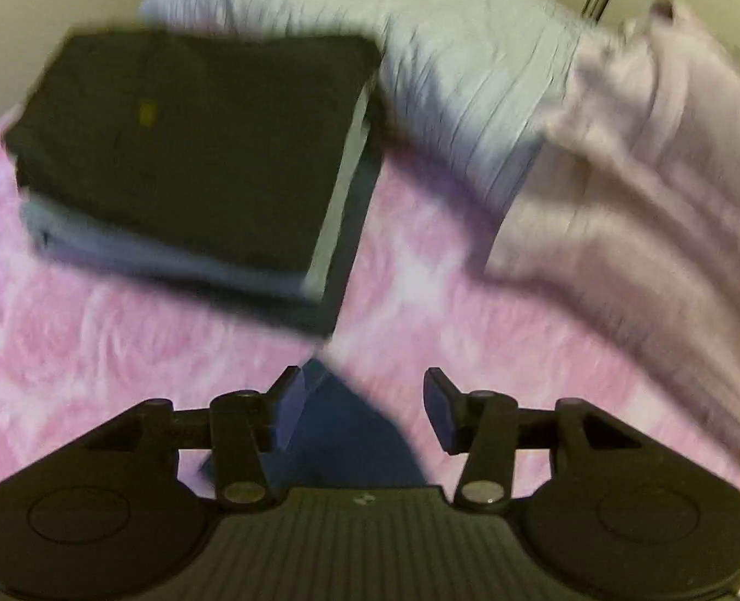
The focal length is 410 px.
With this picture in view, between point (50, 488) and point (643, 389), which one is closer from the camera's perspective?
point (50, 488)

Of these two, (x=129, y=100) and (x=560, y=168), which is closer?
(x=129, y=100)

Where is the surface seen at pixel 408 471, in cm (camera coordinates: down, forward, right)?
(11.9, 26.5, 2.7)

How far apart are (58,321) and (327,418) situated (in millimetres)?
224

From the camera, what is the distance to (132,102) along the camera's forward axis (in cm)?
22.0

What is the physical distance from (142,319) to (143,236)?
0.074 m

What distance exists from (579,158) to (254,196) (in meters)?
0.275

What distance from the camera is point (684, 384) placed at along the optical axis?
333mm

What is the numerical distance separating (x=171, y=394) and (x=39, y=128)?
0.218m

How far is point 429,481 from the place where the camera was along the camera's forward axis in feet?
0.874

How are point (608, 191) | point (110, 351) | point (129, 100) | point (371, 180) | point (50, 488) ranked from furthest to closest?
point (371, 180), point (608, 191), point (110, 351), point (129, 100), point (50, 488)

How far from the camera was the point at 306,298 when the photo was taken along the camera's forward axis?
0.961ft

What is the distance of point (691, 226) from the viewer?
0.264 m

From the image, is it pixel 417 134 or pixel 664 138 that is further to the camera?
pixel 417 134

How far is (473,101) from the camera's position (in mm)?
332

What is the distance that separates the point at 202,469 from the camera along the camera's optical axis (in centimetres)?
23.6

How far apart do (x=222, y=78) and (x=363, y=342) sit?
22.3 cm

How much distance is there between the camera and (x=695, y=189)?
0.799ft

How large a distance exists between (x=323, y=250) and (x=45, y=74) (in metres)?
0.270

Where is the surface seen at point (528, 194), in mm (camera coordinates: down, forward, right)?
(-91, 330, 139)

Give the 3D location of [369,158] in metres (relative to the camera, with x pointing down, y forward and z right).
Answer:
(-0.137, 0.381, -0.001)

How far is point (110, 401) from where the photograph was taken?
0.241 metres

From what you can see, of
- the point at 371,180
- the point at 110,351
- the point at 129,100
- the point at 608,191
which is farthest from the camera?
the point at 371,180
